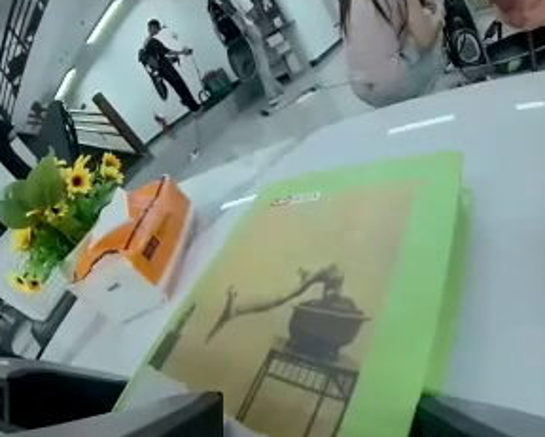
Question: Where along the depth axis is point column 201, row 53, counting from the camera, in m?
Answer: 4.37

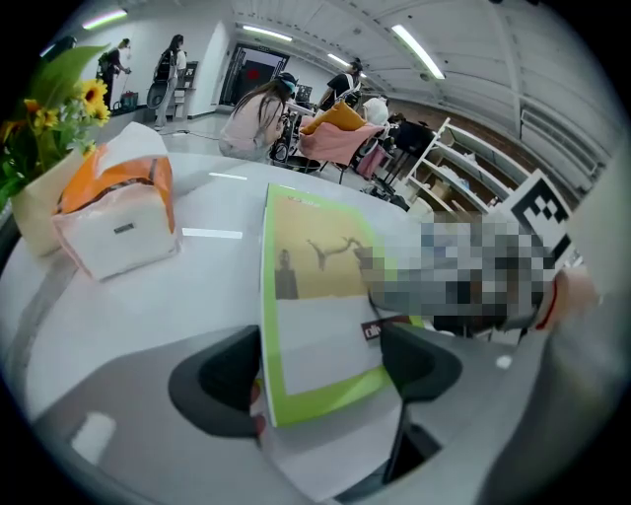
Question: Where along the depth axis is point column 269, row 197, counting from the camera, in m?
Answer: 0.13

